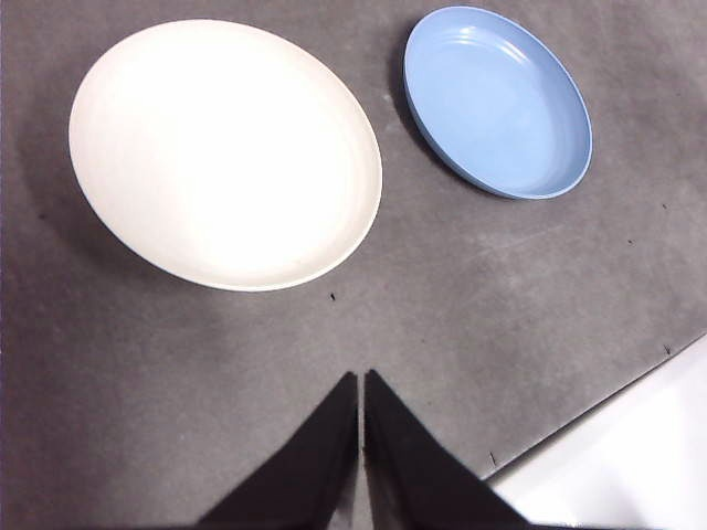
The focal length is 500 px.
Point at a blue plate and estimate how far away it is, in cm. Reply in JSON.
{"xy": [497, 105], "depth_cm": 48.1}
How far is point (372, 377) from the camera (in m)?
0.13
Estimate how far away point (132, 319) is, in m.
0.29
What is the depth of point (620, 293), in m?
0.46
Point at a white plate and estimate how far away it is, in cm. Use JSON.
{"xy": [227, 157], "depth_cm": 35.2}
